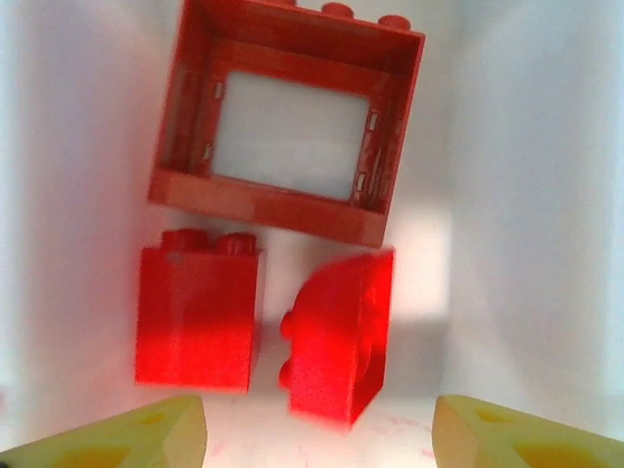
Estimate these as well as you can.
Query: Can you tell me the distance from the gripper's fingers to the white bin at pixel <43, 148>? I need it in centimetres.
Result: 7.6 cm
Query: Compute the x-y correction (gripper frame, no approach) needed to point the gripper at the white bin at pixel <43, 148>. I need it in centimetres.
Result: left by 5.2 cm, up by 5.4 cm
